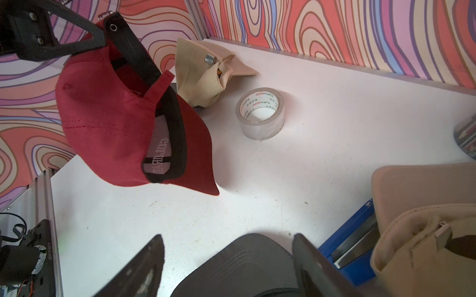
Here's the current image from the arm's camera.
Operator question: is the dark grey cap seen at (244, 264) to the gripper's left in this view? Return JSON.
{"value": false}

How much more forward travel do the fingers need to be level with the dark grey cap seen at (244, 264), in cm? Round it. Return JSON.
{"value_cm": 8}

